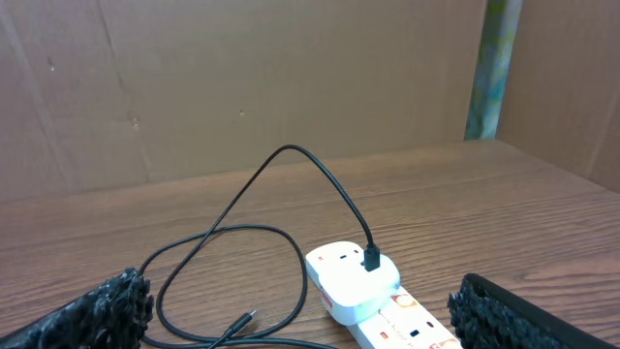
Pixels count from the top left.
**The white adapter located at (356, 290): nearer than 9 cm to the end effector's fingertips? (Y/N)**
N.

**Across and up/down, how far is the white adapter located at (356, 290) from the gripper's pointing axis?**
4.0 cm right; 12.7 cm down.

